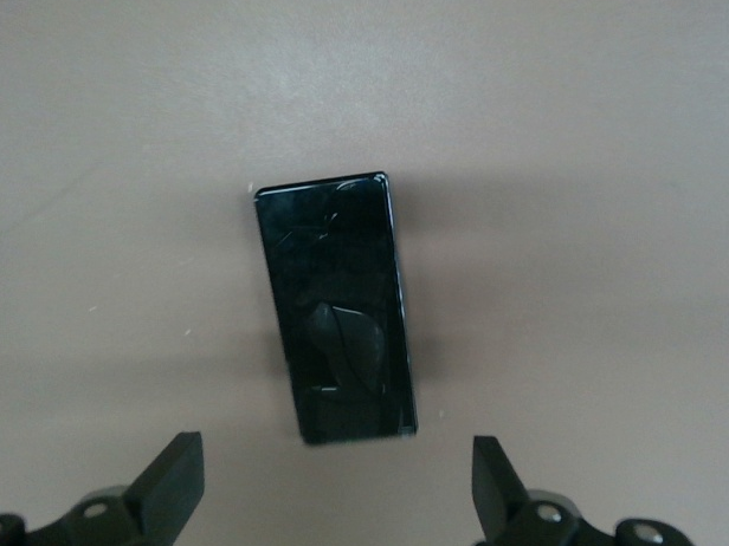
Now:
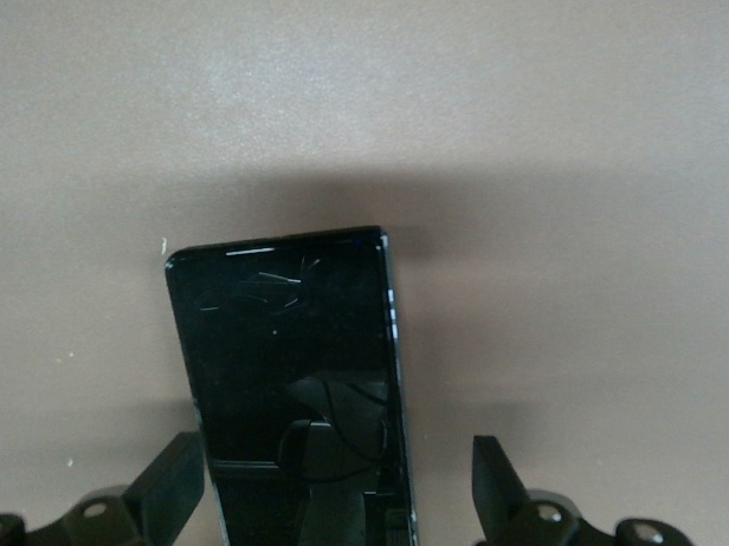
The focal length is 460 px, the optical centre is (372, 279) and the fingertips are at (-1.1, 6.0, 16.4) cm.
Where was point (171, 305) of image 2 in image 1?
[259, 234]
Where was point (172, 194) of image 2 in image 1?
[256, 155]
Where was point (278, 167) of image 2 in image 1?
[321, 137]
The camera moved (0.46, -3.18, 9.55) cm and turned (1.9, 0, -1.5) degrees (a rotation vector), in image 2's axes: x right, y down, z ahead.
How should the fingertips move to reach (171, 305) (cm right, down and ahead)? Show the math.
Same point in image 1: (259, 234)
Lens distortion: small
Corrected for the turn = (259, 234) rotated by (-1.9, 0, 1.5) degrees = (260, 246)
Disparity in x = 260 - 171 = 89 px
Pixels from centre = 260 - 372 = -112 px
Depth = (focal length × move right - pixels from centre × move ahead) / disparity = (460 × 0.46 - (-112) × 9.55) / 89 = (211.6 - (-1069.6)) / 89 = 1281.2 / 89 = 14.4 cm
Right of the camera = (x - centre x) × depth / focal length = (171 - 372) × 14.4 / 460 = -6.3 cm
Down from the camera = (y - centre y) × depth / focal length = (305 - 279) × 14.4 / 460 = 0.8 cm
Offset = (right, down, depth) - fingertips = (-6.3, 0.8, 14.4) - (-1.1, 6.0, 16.4) = (-5.2, -5.2, -2.0) cm
Would closing now pinch that exact spot? no
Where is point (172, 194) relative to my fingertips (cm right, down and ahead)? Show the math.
Same point in image 1: (256, 155)
Lens distortion: small
Corrected for the turn = (256, 155) rotated by (-1.9, 0, 1.5) degrees = (260, 168)
Disparity in x = 260 - 172 = 88 px
Pixels from centre = 260 - 372 = -112 px
Depth = (focal length × move right - pixels from centre × move ahead) / disparity = (460 × 0.46 - (-112) × 9.55) / 88 = (211.6 - (-1069.6)) / 88 = 1281.2 / 88 = 14.6 cm
Right of the camera = (x - centre x) × depth / focal length = (172 - 372) × 14.6 / 460 = -6.3 cm
Down from the camera = (y - centre y) × depth / focal length = (194 - 279) × 14.6 / 460 = -2.7 cm
Offset = (right, down, depth) - fingertips = (-6.3, -2.7, 14.6) - (-1.1, 6.0, 16.4) = (-5.2, -8.7, -1.8) cm
Would closing now pinch that exact spot? no
